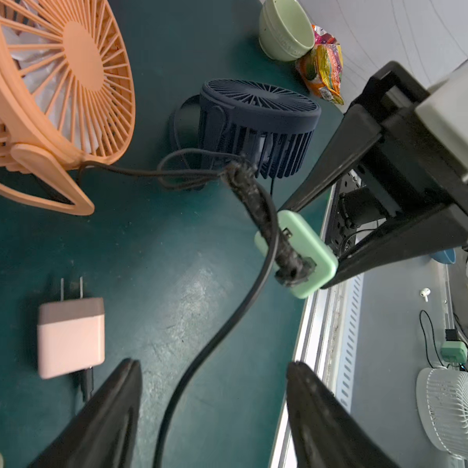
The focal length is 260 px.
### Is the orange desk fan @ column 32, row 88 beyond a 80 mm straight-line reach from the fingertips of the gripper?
Yes

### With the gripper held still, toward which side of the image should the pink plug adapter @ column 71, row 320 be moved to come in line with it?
Right

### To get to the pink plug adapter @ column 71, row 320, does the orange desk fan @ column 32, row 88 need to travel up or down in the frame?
Down

